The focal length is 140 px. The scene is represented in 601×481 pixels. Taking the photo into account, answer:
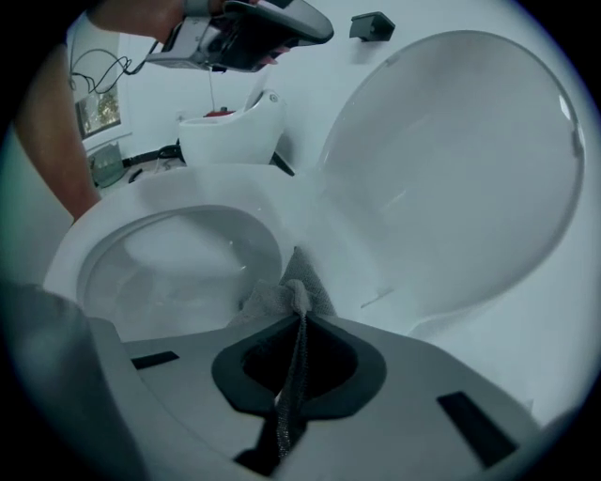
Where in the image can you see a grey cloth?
[287, 293]

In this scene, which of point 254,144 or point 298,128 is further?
point 298,128

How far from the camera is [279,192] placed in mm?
234

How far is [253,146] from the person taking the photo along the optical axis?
71.6 centimetres

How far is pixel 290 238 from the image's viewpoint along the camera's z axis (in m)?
0.200

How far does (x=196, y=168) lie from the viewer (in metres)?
0.203

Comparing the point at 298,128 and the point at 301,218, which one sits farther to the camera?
the point at 298,128

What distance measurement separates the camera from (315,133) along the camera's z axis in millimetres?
750

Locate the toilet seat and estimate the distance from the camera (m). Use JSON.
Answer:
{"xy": [178, 199], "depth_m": 0.184}

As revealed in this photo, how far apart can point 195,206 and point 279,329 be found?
227mm

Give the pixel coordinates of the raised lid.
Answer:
[460,160]

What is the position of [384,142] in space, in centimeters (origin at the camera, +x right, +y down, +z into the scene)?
(13.2, -16.1, 18.5)

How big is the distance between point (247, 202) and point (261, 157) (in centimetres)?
75.7

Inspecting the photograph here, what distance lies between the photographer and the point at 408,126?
145 mm

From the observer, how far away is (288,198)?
23.3cm

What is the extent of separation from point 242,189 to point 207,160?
0.750 metres

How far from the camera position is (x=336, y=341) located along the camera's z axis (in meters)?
0.069

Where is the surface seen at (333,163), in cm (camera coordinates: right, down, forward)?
(6.1, -15.3, 25.7)

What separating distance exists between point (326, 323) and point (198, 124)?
96.7cm
